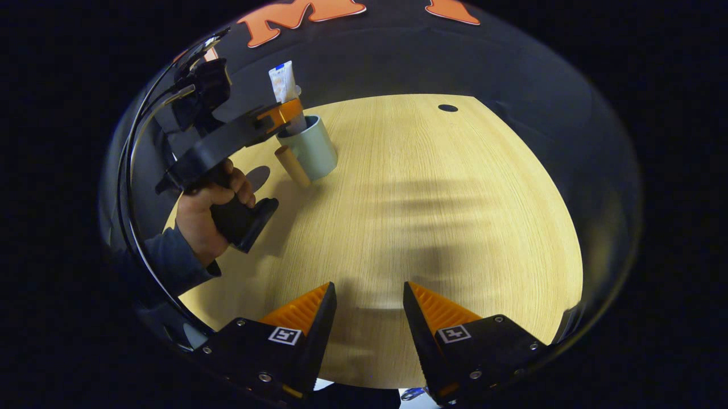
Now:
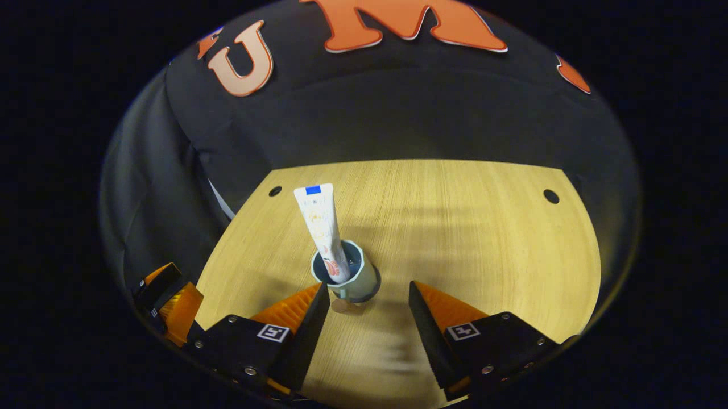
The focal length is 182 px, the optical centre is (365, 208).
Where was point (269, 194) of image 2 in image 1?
hidden
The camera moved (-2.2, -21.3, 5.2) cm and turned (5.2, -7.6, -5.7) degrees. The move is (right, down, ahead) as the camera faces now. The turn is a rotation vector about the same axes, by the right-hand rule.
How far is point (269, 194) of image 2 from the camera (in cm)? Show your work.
Same point in image 1: hidden, so can't triangulate
Estimated depth ≈ 53.4 cm
